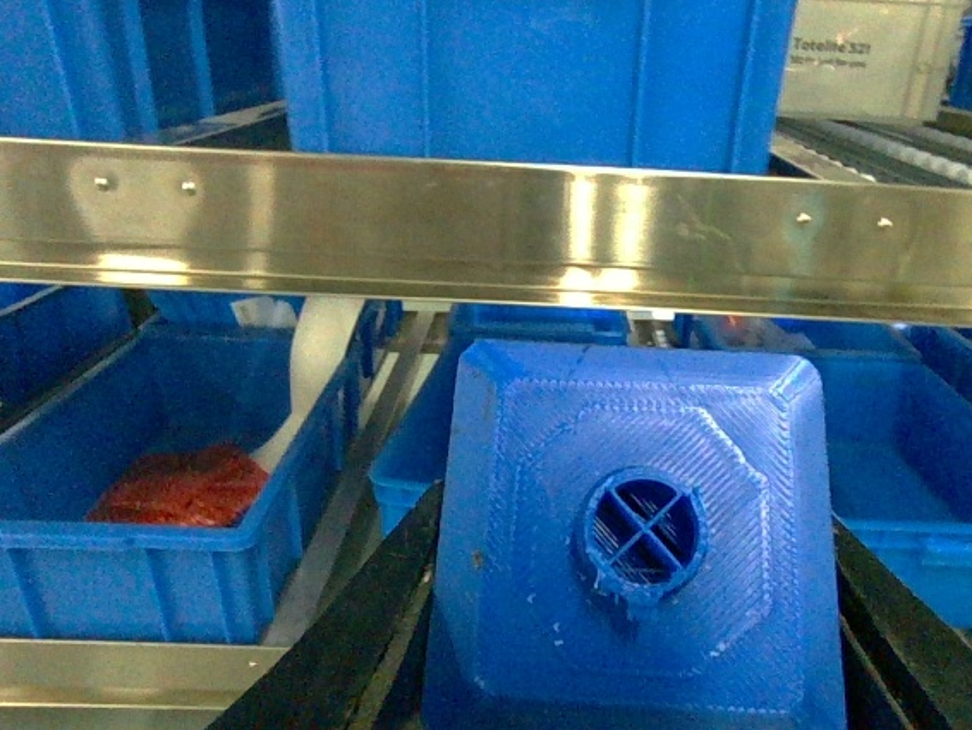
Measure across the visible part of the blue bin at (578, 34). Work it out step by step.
Physical span ≈ 32.2 cm
Edge pixels: (277, 20), (788, 45)
Span in pixels = √((788 - 277)² + (45 - 20)²) = 512 px
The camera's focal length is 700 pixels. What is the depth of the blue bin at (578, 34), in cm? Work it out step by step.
Depth = focal length · physical span / span in pixels = 700 · 32.2 / 512 = 44.0 cm
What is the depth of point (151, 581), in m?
0.696
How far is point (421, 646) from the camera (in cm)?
7.8
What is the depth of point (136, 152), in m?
0.441
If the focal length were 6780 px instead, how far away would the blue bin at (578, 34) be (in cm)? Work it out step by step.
Depth = focal length · physical span / span in pixels = 6780 · 32.2 / 512 = 426.4 cm
